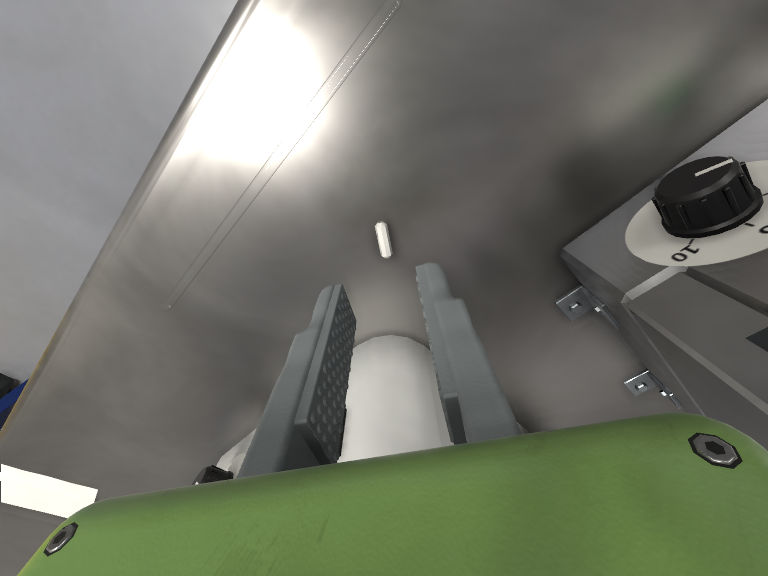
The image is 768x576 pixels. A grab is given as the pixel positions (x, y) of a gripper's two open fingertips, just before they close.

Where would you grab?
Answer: [[362, 245], [406, 232]]

